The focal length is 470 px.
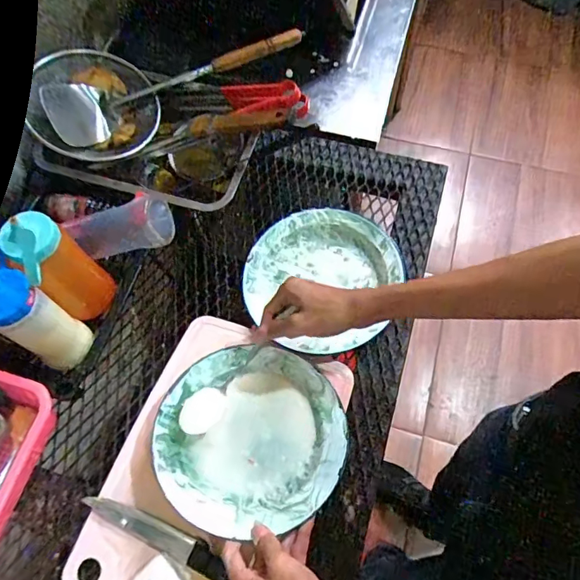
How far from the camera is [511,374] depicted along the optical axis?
1312 millimetres

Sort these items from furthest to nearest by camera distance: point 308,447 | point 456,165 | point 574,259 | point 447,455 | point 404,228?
point 456,165, point 447,455, point 404,228, point 308,447, point 574,259

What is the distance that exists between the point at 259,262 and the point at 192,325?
0.418ft

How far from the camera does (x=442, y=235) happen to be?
160.4 centimetres

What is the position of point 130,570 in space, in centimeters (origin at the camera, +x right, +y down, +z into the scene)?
(-17.5, 30.9, 51.7)

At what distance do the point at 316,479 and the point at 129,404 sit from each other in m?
0.260

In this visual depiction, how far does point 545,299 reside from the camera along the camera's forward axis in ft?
1.292

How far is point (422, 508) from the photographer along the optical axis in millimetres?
537

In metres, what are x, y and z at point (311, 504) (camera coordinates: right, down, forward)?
(0.022, 0.227, 0.497)

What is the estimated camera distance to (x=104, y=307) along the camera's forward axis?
25.50 inches

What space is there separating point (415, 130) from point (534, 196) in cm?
47.7

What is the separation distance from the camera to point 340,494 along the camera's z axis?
548 mm

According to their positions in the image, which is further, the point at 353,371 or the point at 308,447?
the point at 353,371

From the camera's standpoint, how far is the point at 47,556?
0.542 meters

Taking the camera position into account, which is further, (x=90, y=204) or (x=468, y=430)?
(x=468, y=430)

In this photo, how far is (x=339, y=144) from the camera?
74.6 cm

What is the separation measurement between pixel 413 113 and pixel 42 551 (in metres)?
1.654

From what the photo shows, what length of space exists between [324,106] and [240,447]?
560 millimetres

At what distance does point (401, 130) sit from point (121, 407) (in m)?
1.434

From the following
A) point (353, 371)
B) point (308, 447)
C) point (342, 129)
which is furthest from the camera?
point (342, 129)

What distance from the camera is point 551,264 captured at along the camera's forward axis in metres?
0.383

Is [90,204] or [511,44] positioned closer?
[90,204]

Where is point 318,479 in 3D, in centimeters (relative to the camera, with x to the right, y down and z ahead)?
(3.1, 20.8, 51.5)
